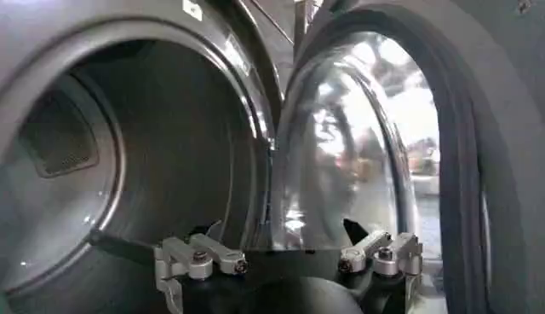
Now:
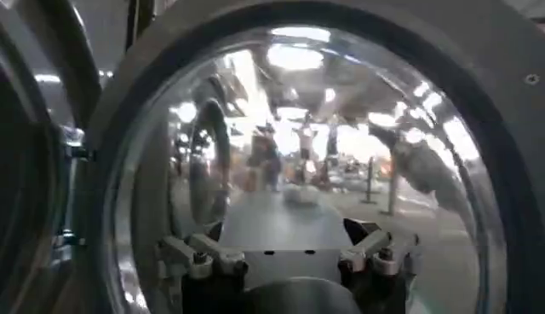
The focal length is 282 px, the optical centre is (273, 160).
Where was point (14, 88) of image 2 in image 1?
[249, 120]
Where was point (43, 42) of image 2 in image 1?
[259, 90]
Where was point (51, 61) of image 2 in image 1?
[262, 100]
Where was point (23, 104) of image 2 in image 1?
[252, 128]
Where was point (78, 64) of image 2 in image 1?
[274, 99]
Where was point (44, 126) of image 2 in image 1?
[260, 139]
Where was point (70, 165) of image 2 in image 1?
[271, 162]
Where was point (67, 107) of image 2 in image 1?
[269, 126]
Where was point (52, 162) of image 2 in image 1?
[263, 161]
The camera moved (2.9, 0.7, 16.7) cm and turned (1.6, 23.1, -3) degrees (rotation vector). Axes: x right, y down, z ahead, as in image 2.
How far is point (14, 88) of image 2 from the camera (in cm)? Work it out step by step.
Match in image 1: (249, 120)
Lens distortion: small
Corrected for the turn = (249, 120) rotated by (-1.6, -23.1, 3) degrees = (126, 119)
Shift in x = 126 - 14 = 112 px
Pixels from centre = 126 - 273 = -147 px
Depth = (focal length * move right - pixels from centre * move ahead) / shift = (282 * 2.9 - (-147) * 16.7) / 112 = (817.8 - (-2454.9)) / 112 = 3272.7 / 112 = 29.2 cm
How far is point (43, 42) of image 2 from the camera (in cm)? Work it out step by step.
Match in image 1: (259, 90)
Lens distortion: small
Corrected for the turn = (259, 90) rotated by (-1.6, -23.1, 3) degrees = (141, 87)
Shift in x = 141 - 43 = 98 px
Pixels from centre = 141 - 273 = -132 px
Depth = (focal length * move right - pixels from centre * move ahead) / shift = (282 * 2.9 - (-132) * 16.7) / 98 = (817.8 - (-2204.4)) / 98 = 3022.2 / 98 = 30.8 cm
